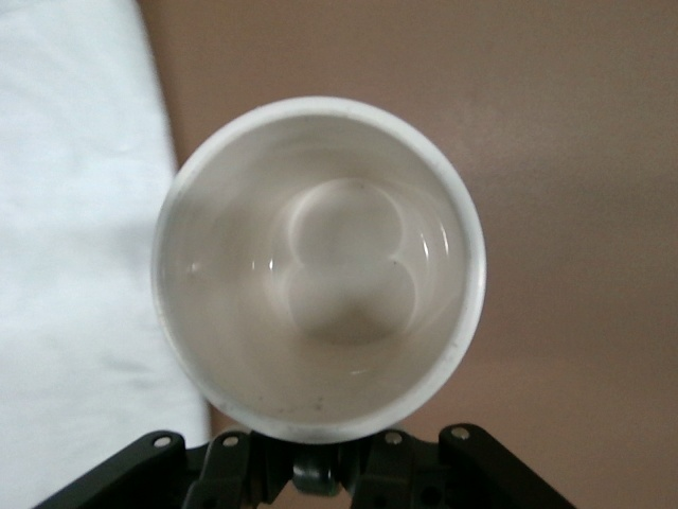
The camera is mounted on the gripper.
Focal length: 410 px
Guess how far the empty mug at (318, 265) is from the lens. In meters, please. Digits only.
0.212

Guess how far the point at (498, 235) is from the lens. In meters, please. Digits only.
0.274

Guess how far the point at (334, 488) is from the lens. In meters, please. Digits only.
0.089

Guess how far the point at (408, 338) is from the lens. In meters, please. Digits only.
0.187

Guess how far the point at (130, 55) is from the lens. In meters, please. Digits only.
0.257

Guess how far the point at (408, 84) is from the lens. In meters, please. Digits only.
0.263

